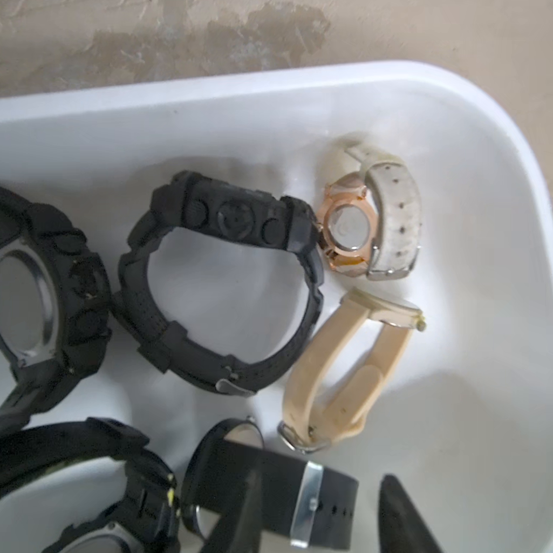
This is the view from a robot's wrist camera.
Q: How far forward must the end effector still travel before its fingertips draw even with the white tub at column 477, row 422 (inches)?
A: 2.1
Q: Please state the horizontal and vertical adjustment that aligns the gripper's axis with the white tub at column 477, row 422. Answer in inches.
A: right 2.7 and down 1.4
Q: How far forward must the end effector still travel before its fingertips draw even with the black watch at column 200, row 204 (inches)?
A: 1.8
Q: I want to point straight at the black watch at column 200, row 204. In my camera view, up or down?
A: up
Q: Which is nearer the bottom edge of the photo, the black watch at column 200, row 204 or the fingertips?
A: the fingertips
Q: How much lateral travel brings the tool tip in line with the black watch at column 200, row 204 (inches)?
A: left 1.4
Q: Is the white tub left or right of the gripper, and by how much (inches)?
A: right 2.7
